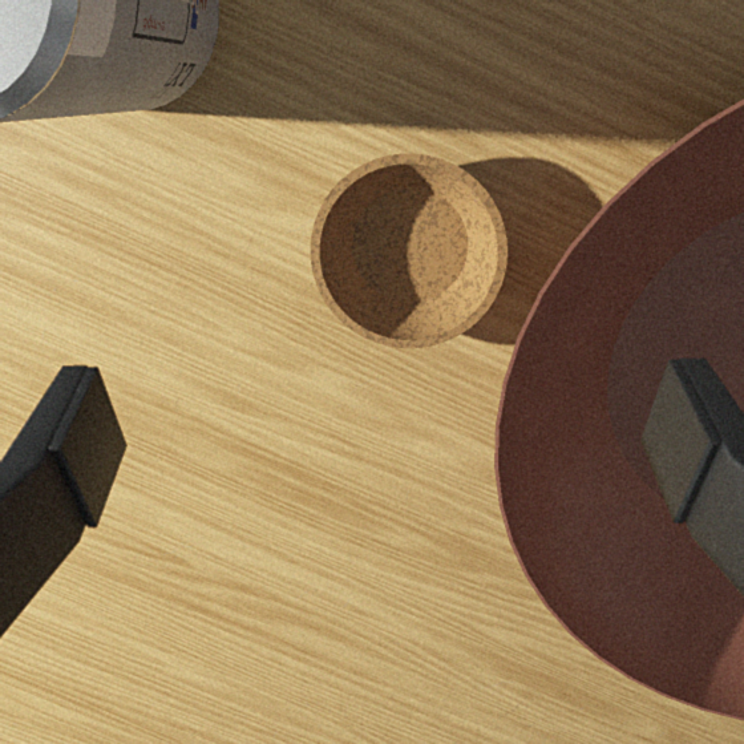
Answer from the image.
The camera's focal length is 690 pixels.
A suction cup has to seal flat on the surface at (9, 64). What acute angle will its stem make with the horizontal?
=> About 90°.
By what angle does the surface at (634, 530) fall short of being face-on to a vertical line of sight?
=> About 43°.
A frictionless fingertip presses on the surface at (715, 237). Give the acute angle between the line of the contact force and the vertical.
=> About 1°.
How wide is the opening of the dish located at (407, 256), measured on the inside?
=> About 2.6 inches.
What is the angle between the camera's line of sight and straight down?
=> About 23°.
